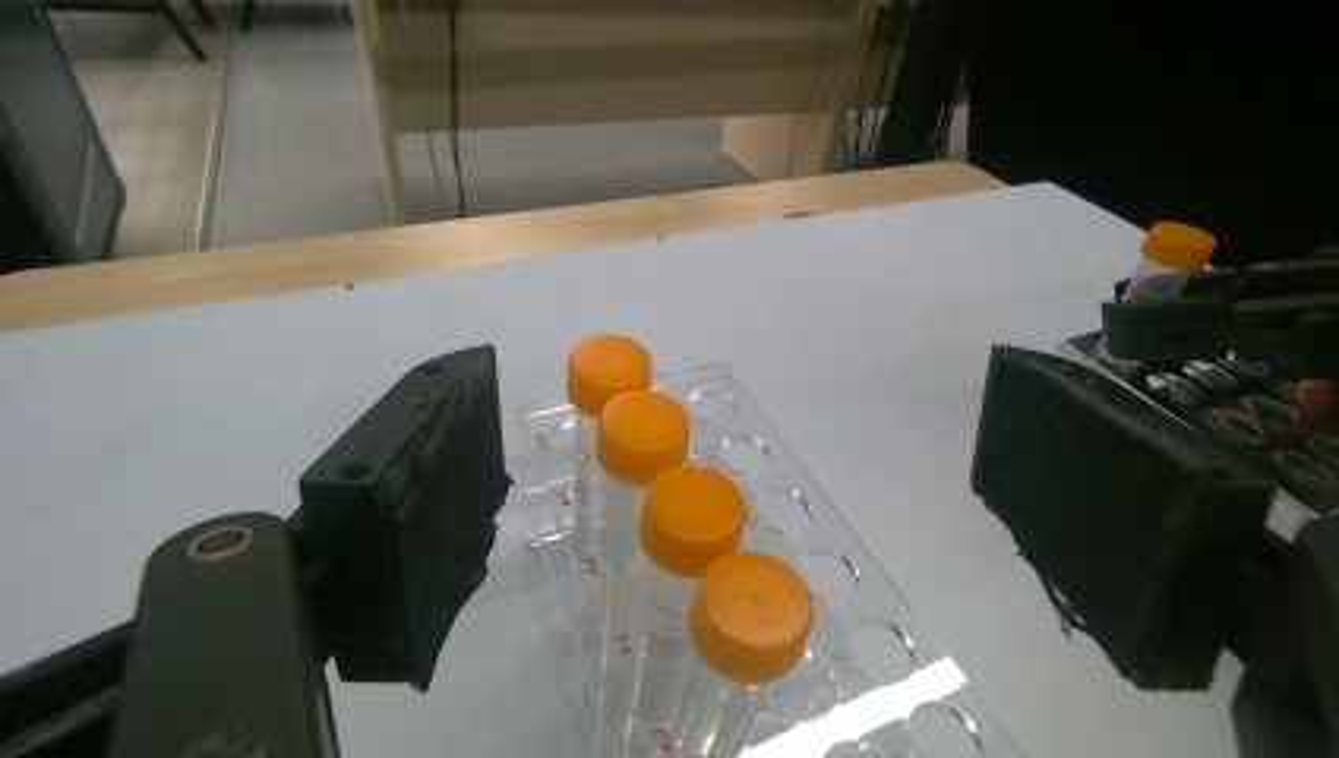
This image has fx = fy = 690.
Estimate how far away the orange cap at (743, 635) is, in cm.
12.0
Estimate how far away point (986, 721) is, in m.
0.161
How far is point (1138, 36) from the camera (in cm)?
109.1
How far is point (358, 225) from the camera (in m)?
1.830
